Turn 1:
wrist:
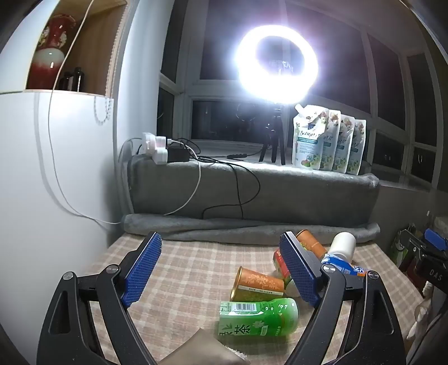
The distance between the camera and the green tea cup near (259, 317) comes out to 186 mm.
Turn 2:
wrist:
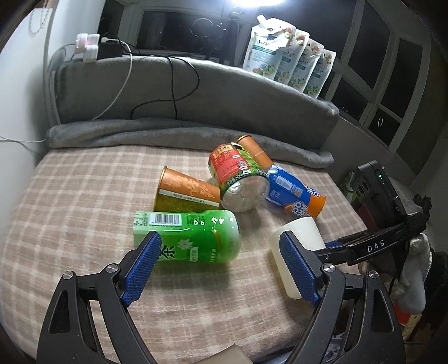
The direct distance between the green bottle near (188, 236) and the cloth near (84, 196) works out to 205 mm.
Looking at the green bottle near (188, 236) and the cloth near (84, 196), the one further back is the cloth.
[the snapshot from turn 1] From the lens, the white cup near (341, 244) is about 328 mm away.
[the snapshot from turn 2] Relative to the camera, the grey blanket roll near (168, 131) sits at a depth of 360 mm.
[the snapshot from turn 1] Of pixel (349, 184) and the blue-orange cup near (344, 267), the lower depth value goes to the blue-orange cup near (344, 267).
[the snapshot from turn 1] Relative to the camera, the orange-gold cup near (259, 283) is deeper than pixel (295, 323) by 79 mm.
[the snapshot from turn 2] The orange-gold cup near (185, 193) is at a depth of 220 mm.
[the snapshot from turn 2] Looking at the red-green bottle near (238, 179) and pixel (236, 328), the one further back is the red-green bottle near (238, 179).
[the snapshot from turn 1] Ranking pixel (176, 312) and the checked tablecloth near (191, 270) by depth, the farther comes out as the checked tablecloth near (191, 270).
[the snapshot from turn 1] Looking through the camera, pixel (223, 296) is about 284 mm away.
